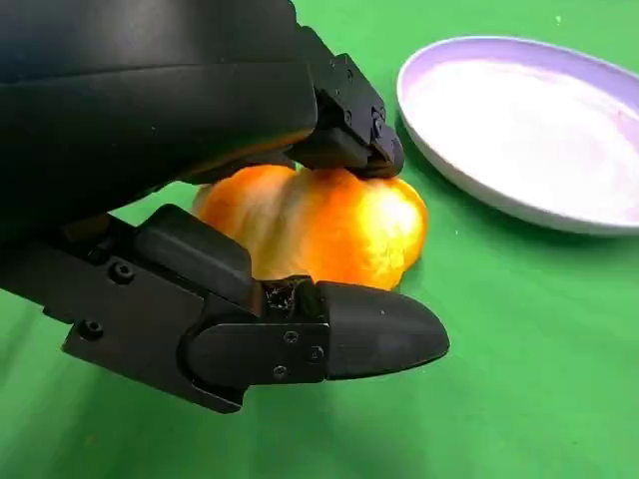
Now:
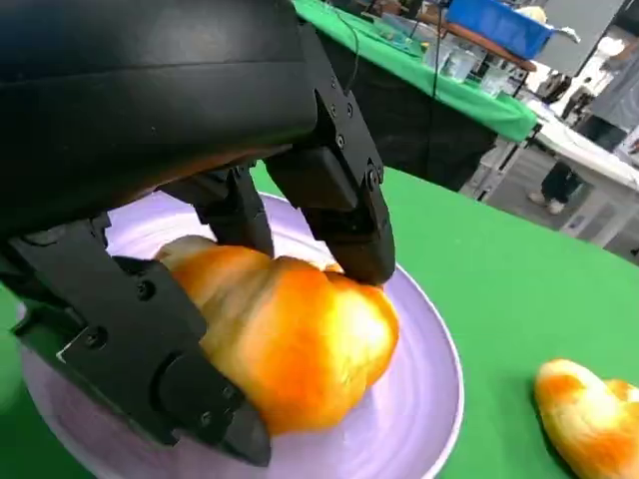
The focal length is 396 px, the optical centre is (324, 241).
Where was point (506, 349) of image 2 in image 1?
out of view
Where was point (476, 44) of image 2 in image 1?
out of view
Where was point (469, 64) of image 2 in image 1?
out of view
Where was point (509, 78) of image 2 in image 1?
out of view
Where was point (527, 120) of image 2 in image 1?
out of view
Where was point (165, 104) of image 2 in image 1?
on the gripper
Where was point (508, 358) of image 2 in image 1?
out of view
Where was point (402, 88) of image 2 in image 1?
out of view
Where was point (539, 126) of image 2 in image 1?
out of view
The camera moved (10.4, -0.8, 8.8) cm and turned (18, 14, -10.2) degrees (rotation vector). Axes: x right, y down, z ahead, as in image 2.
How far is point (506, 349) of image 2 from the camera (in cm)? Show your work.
In image 1: out of view, so can't triangulate
Depth by eye ≈ 26.9 cm
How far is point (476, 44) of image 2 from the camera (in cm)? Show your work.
In image 1: out of view, so can't triangulate
Depth by eye ≈ 87.6 cm
